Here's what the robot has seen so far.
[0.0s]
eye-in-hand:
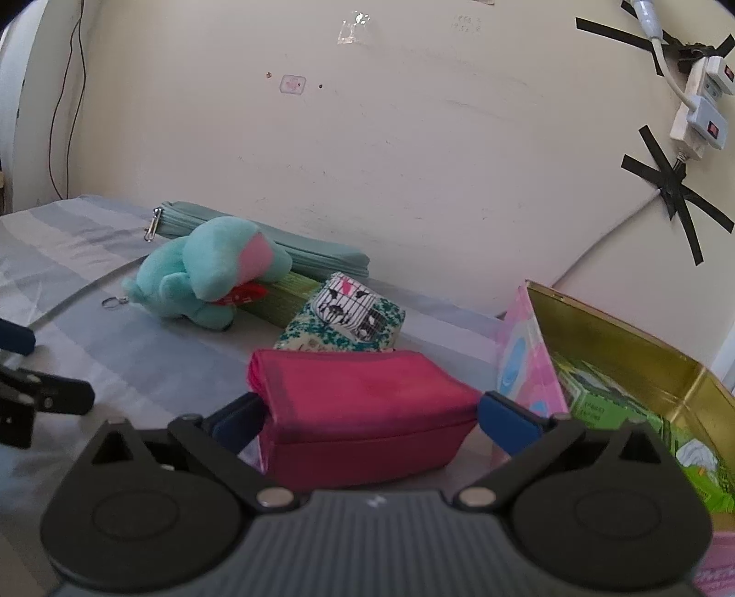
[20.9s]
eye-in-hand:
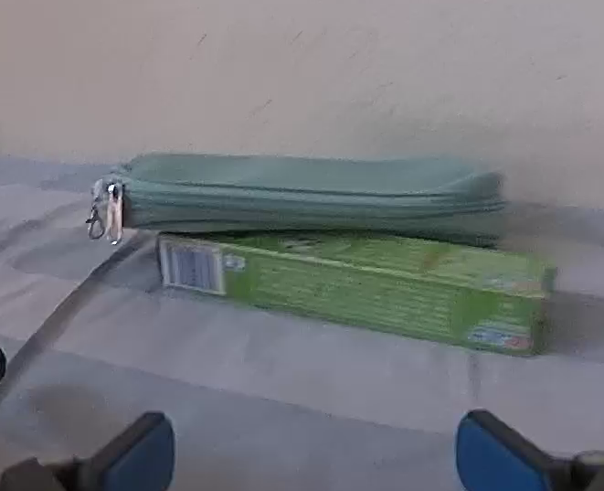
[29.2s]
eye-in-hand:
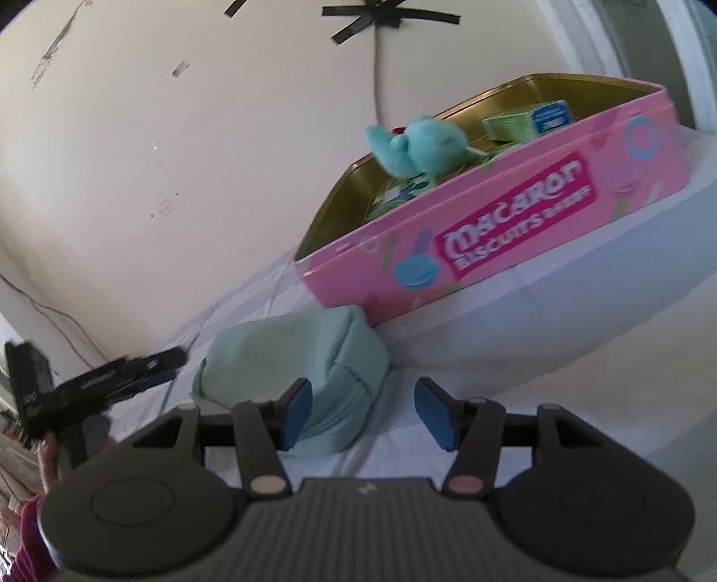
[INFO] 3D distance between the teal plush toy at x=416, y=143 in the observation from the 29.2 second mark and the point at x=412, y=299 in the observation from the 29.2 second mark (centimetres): 19
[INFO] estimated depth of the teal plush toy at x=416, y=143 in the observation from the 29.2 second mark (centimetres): 33
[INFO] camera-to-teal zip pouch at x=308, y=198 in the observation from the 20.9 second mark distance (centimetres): 34
